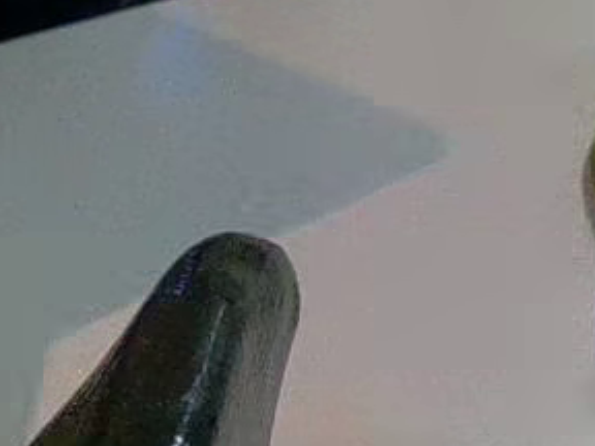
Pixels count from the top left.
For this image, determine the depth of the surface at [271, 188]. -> The surface at [271, 188] sits about 17.0 inches away.
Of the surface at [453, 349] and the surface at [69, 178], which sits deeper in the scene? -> My answer is the surface at [69, 178].
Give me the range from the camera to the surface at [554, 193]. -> It's roughly 15.7 inches from the lens.
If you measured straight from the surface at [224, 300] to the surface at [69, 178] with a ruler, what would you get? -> Best guess: 15.7 inches.
